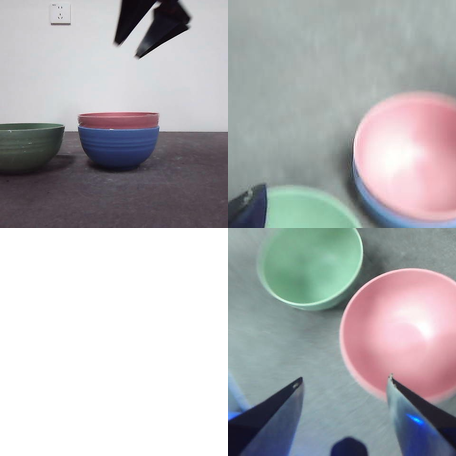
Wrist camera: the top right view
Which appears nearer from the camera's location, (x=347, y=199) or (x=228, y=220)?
(x=228, y=220)

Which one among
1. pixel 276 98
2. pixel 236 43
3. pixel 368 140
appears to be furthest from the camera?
pixel 236 43

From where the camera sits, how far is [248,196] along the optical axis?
4.81 inches

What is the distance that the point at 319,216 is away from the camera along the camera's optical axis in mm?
429

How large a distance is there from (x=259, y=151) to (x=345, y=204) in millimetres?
132

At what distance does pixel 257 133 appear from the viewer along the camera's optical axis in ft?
1.89

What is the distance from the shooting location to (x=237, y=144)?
22.12 inches

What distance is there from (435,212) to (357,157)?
0.393ft

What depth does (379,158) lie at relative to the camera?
502mm

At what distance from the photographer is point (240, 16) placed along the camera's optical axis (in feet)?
2.46

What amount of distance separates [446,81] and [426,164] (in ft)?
0.59

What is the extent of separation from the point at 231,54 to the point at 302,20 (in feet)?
0.45

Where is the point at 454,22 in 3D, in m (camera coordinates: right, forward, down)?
(0.198, 0.754, -0.161)

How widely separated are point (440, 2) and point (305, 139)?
402 mm

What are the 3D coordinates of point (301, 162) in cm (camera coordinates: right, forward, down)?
(-4.9, 54.4, 6.0)

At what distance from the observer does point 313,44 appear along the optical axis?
70.6cm

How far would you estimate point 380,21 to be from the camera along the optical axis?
0.75m

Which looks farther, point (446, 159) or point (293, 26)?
point (293, 26)

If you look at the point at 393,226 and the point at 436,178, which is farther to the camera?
the point at 436,178

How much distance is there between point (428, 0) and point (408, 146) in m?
0.38

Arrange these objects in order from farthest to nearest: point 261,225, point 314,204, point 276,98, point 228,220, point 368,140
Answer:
point 276,98 > point 368,140 > point 314,204 > point 261,225 > point 228,220

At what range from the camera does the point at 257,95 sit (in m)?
0.62

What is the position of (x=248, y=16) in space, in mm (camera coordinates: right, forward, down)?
(-156, 750, -164)
